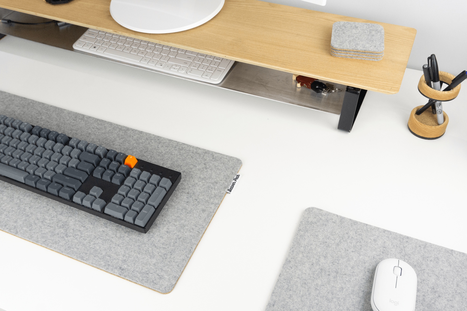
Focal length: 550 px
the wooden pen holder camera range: 1.133 m
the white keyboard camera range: 1.262 m
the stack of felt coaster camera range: 1.085 m
